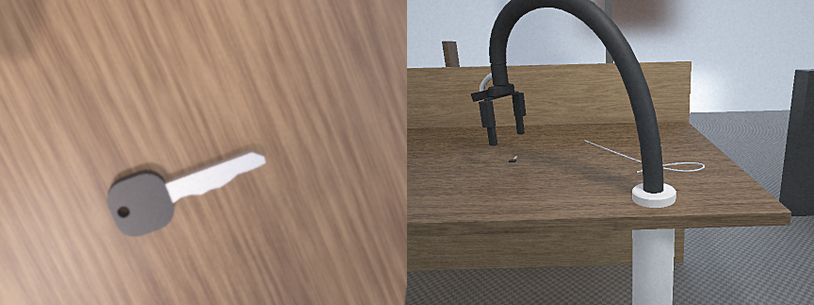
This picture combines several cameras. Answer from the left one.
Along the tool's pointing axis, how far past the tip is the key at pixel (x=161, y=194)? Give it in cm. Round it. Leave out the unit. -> 6
